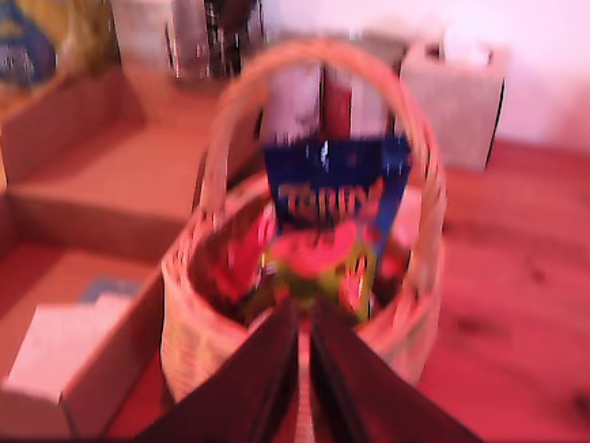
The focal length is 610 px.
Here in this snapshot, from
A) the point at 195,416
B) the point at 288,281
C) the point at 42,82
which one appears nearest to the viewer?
the point at 195,416

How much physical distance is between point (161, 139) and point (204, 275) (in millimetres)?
290

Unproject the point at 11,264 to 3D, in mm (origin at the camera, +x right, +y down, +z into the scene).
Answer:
(-270, 40, 590)

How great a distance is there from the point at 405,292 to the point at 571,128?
0.474 meters

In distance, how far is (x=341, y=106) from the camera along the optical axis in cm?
73.6

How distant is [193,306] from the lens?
0.367 metres

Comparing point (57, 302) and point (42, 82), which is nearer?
point (57, 302)

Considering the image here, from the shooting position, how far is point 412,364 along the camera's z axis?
0.420m

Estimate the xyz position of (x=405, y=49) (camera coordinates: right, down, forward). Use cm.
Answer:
(13.3, -20.6, 72.7)

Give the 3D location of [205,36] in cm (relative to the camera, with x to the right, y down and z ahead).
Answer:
(-11.7, -24.4, 79.8)

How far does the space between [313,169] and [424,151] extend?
4.50 inches

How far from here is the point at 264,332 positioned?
113 mm

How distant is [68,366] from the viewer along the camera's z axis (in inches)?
19.24

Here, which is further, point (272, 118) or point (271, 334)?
point (272, 118)

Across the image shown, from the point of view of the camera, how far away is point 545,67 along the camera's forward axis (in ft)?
2.344

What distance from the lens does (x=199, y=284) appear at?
43.6 centimetres

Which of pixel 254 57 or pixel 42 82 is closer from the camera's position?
pixel 254 57

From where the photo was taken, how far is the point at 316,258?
393mm

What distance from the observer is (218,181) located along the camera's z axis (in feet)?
1.446

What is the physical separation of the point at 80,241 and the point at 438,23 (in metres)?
0.477

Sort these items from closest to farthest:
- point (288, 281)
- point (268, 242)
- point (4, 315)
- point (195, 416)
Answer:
point (195, 416) < point (288, 281) < point (268, 242) < point (4, 315)

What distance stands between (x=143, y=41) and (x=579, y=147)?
1.912 feet

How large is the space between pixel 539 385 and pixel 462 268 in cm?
13.5
